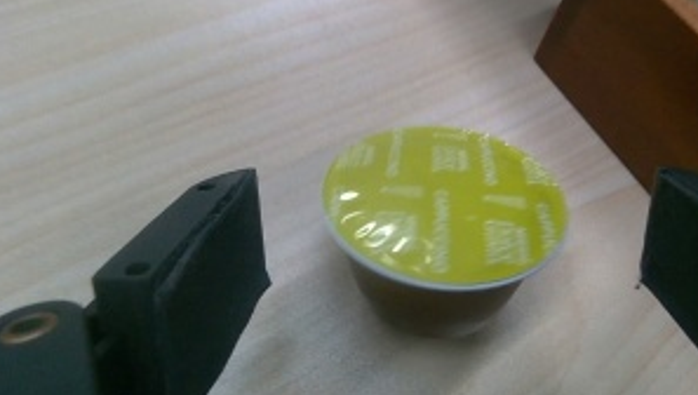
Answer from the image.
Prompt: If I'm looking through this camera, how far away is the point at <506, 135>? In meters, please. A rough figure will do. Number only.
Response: 0.16

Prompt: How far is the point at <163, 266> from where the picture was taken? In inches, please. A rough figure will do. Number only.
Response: 3

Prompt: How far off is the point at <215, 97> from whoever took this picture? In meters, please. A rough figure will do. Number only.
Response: 0.16

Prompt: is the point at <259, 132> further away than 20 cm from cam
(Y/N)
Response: N

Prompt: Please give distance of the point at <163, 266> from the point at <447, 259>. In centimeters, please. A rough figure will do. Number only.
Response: 4

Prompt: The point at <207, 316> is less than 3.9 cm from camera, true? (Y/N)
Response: N

